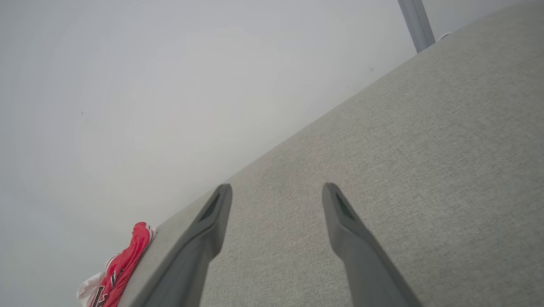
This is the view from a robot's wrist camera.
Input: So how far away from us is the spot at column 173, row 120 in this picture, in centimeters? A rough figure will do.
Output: approximately 60 centimeters
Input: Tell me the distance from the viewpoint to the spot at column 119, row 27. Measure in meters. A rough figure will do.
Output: approximately 0.49 meters
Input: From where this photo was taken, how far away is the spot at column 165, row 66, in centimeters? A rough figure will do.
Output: approximately 53 centimeters
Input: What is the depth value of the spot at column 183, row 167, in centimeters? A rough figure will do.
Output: approximately 69 centimeters
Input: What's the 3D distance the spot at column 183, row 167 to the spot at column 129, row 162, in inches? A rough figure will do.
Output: approximately 6 inches
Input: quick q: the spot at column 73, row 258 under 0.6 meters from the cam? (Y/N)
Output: N
